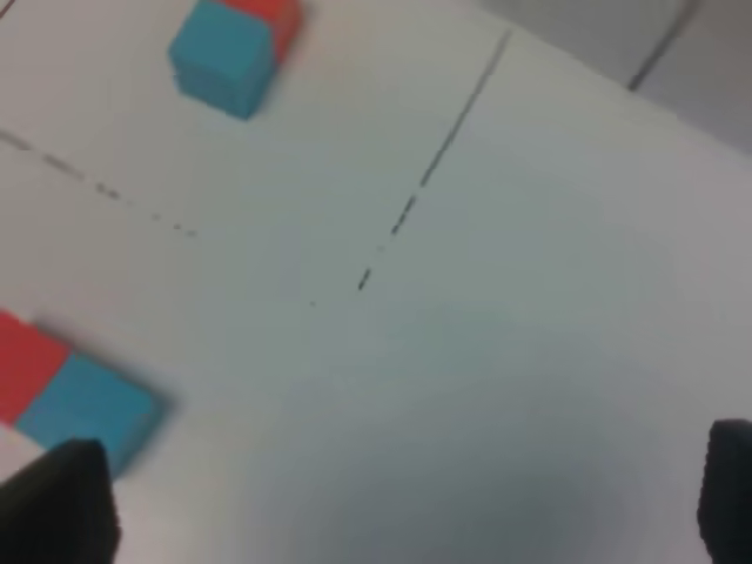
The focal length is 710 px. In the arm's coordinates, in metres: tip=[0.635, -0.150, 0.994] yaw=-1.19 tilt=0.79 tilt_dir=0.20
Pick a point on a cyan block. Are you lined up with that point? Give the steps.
Cyan block: pixel (88, 407)
Spot straight below the gripper: (276, 532)
Offset right in the picture ~ -0.084 m
Offset up in the picture ~ 0.050 m
Picture right, in the arm's axes = (cos(yaw), sin(yaw)) = (cos(-1.19), sin(-1.19)) = (0.372, -0.928)
Picture up, in the arm's axes = (-sin(yaw), cos(yaw)) = (0.928, 0.372)
Move = offset right * picture right + offset up * picture up = -0.084 * (0.372, -0.928) + 0.050 * (0.928, 0.372) = (0.015, 0.097) m
New position = tip + move = (0.635, -0.150) + (0.015, 0.097) = (0.650, -0.053) m
Distance to move = sqrt(0.015**2 + 0.097**2) = 0.098 m
Lined up (within 0.02 m)? 0.098 >= 0.02, so no
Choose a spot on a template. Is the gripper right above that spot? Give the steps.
Template: pixel (222, 54)
Spot straight below the gripper: (276, 532)
Offset right in the picture ~ -0.042 m
Offset up in the picture ~ 0.235 m
Picture right, in the arm's axes = (cos(yaw), sin(yaw)) = (cos(-1.19), sin(-1.19)) = (0.372, -0.928)
Picture up, in the arm's axes = (-sin(yaw), cos(yaw)) = (0.928, 0.372)
Move = offset right * picture right + offset up * picture up = -0.042 * (0.372, -0.928) + 0.235 * (0.928, 0.372) = (0.202, 0.126) m
New position = tip + move = (0.635, -0.150) + (0.202, 0.126) = (0.837, -0.024) m
Distance to move = sqrt(0.202**2 + 0.126**2) = 0.238 m
Lined up (within 0.02 m)? 0.238 >= 0.02, so no
